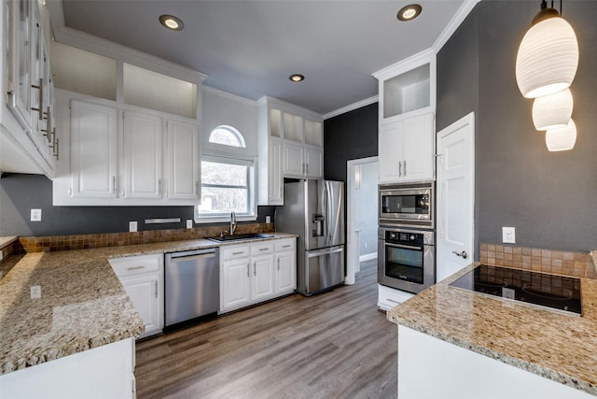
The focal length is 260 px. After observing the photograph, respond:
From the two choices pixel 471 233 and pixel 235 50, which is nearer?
pixel 471 233

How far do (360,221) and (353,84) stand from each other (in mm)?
3383

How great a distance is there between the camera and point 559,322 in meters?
0.96

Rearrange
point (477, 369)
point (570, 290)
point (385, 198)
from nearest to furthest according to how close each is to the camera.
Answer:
1. point (477, 369)
2. point (570, 290)
3. point (385, 198)

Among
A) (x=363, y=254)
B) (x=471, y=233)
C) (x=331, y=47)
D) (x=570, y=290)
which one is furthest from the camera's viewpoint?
(x=363, y=254)

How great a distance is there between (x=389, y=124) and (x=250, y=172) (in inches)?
84.1

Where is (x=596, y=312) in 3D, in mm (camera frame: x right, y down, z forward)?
(1199, 454, 1046)

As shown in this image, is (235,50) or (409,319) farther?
(235,50)

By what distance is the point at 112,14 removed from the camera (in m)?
2.18

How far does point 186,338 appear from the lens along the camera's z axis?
103 inches

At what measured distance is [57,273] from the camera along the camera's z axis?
5.65 feet

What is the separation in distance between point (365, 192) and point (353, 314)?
351 centimetres

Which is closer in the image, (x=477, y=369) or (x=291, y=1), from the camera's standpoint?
(x=477, y=369)

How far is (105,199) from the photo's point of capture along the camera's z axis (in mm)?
2572

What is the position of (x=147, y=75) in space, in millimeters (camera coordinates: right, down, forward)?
(-1805, -1487, 3115)

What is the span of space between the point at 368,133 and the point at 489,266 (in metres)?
2.70

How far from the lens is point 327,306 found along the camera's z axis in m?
3.40

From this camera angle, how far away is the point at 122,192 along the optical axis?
8.71 feet

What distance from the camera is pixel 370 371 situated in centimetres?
211

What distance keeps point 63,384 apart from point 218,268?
7.22 feet

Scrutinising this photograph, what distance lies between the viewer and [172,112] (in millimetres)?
3309

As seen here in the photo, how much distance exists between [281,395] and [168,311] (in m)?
1.52

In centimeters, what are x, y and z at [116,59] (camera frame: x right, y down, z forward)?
(-187, -143, 266)
